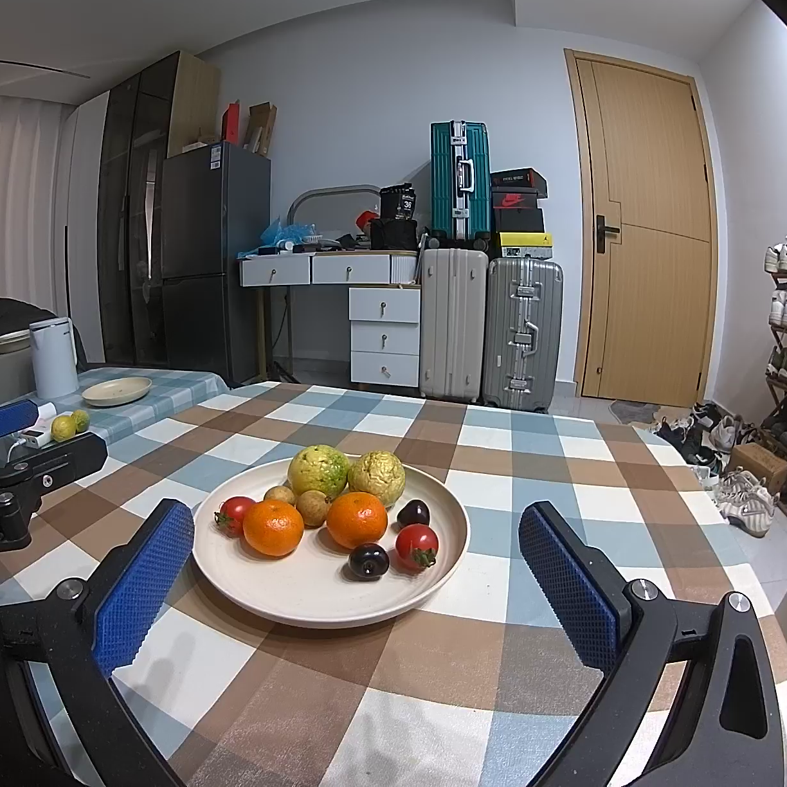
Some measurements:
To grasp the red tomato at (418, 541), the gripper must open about 2.8 centimetres.
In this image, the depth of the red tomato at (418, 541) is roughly 23.9 centimetres.
